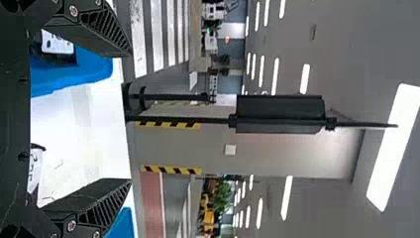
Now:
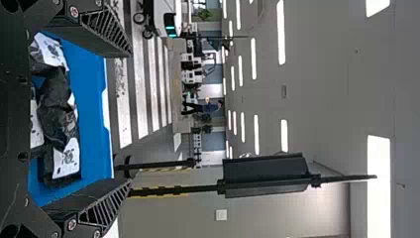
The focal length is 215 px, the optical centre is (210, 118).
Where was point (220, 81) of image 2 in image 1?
[243, 20]
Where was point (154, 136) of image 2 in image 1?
[169, 71]
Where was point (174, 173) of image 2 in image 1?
[188, 107]
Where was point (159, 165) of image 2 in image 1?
[174, 97]
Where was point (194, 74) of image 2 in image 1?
[215, 9]
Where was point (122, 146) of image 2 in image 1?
[137, 76]
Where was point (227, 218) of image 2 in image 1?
[235, 153]
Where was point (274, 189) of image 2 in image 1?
[286, 128]
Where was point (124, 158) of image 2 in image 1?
[139, 88]
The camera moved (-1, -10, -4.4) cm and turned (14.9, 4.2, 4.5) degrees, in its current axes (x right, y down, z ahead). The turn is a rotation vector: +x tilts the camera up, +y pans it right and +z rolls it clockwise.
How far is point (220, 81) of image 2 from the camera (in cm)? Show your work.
In image 1: (243, 20)
Lens distortion: small
Corrected for the turn = (243, 20) rotated by (-14.9, -4.2, -4.5) degrees = (220, 81)
Disparity in x = 220 − 220 = 0 px, too small to triangulate
Depth by eye ≈ 1207.3 cm
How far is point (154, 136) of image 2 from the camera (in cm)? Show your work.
In image 1: (169, 71)
Lens distortion: small
Corrected for the turn = (169, 71) rotated by (-14.9, -4.2, -4.5) degrees = (152, 131)
Disparity in y = 131 − 136 = -5 px, too small to triangulate
Depth by eye ≈ 434.2 cm
